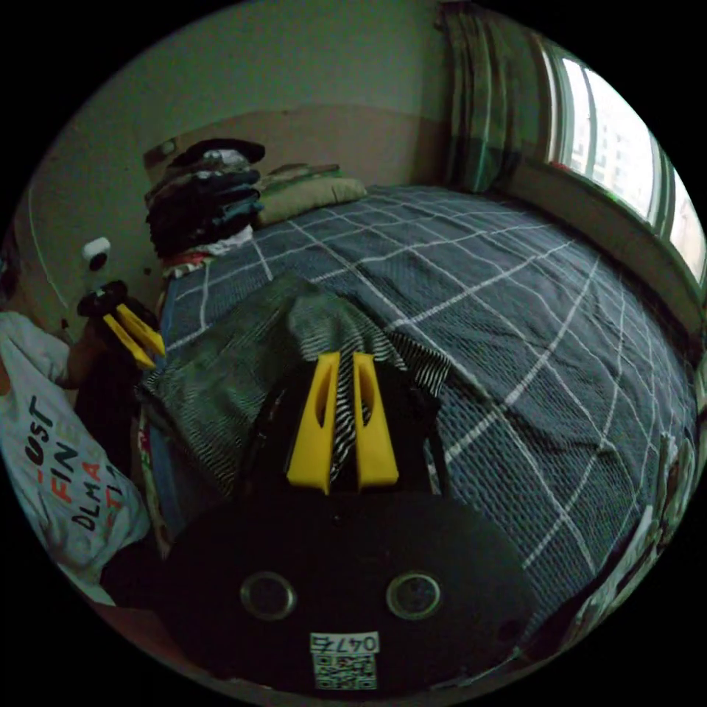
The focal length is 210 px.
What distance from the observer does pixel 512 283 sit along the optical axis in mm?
572

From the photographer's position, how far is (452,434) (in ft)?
1.071

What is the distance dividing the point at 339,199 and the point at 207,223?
0.847 meters

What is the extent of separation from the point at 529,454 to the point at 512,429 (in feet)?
0.205

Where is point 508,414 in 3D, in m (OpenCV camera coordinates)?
(0.301, 0.107, 0.330)

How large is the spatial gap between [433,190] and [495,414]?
7.114 feet

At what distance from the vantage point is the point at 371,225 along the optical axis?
85.7 centimetres

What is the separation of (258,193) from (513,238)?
1421 mm

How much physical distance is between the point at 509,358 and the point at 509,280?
0.373m

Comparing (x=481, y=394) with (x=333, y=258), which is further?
(x=333, y=258)

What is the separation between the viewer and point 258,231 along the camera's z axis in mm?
957

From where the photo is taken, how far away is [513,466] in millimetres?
279

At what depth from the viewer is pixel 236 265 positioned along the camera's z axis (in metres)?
0.717

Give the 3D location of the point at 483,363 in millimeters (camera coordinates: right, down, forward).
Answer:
(286, 9, 405)

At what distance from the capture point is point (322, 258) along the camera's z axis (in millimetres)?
687

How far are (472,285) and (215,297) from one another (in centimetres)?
83.8

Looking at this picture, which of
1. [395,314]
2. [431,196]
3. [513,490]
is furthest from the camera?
[431,196]

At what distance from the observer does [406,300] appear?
1.733 feet

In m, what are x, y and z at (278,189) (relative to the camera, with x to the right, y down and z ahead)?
(-0.455, -1.015, 0.945)

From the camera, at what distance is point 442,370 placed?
0.375 m

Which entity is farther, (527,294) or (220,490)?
(527,294)

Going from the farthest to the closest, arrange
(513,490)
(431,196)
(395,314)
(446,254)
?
(431,196)
(446,254)
(395,314)
(513,490)
